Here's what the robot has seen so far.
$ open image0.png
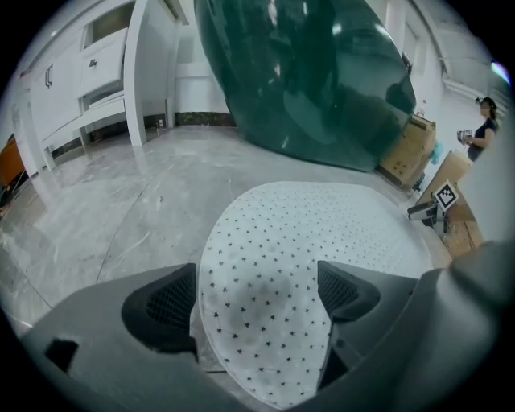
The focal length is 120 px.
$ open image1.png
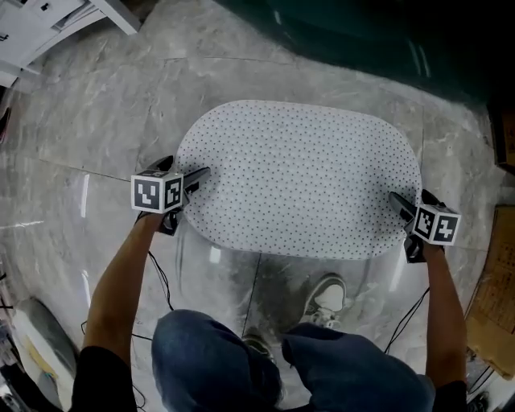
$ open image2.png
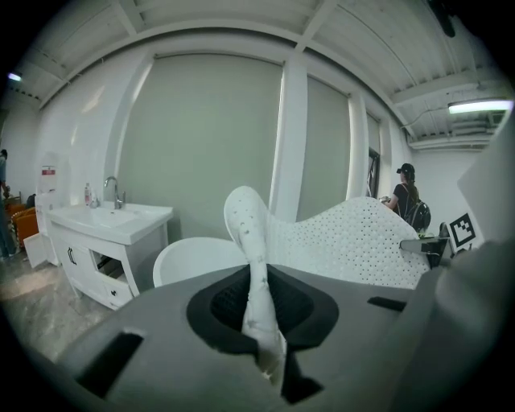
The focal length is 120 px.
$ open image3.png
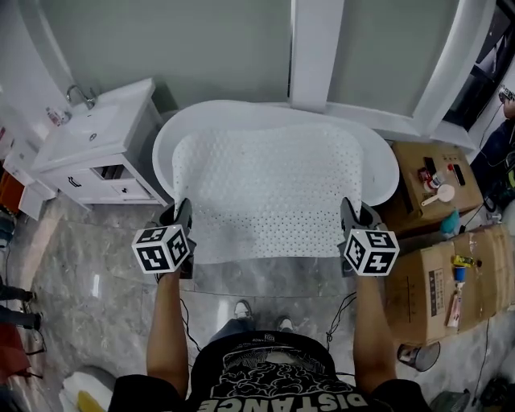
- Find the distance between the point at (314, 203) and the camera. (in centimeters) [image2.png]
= 124.9
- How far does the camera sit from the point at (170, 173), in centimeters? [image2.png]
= 91.4
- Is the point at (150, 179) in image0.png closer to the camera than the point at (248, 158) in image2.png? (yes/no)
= yes
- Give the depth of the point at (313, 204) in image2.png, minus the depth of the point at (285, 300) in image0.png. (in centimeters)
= 114.8
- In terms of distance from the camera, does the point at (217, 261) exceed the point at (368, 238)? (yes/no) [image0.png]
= no
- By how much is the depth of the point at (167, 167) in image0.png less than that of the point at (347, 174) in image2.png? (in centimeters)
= 104.8
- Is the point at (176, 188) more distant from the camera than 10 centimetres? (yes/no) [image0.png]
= yes
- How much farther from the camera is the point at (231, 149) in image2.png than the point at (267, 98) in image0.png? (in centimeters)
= 72.1
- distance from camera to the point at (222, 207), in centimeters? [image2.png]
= 105.5
